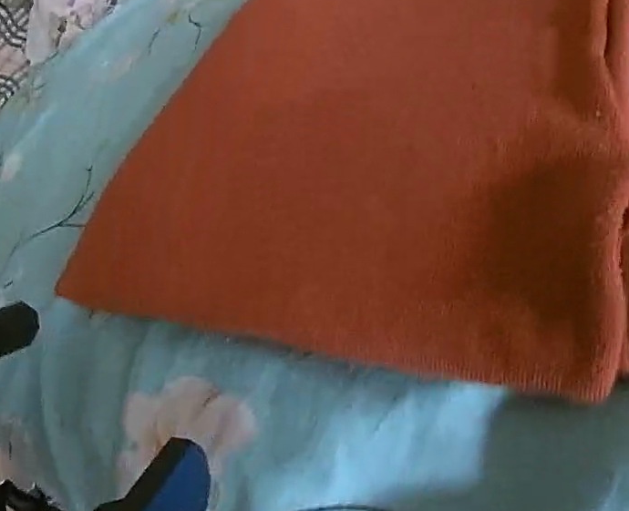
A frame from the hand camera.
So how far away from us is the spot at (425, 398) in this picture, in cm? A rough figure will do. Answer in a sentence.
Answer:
The camera is separated from the spot at (425, 398) by 16 centimeters.
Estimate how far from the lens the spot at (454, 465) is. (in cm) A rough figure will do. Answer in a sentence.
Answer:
The z-distance from the camera to the spot at (454, 465) is 15 centimeters.
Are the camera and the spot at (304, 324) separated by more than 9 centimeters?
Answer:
Yes.
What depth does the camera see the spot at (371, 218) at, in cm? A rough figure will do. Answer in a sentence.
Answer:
The spot at (371, 218) lies at roughly 18 centimeters from the camera.
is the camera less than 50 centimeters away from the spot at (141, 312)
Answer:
Yes.
